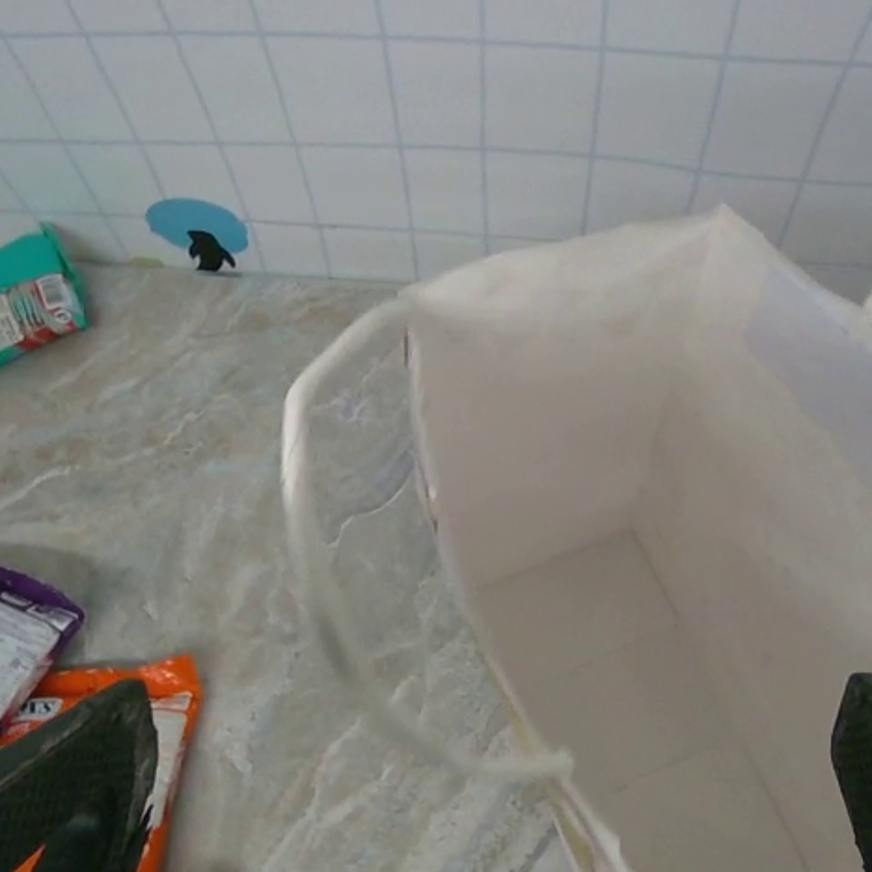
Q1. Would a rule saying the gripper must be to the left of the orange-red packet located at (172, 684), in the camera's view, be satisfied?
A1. no

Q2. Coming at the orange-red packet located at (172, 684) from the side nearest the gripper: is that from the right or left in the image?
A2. right

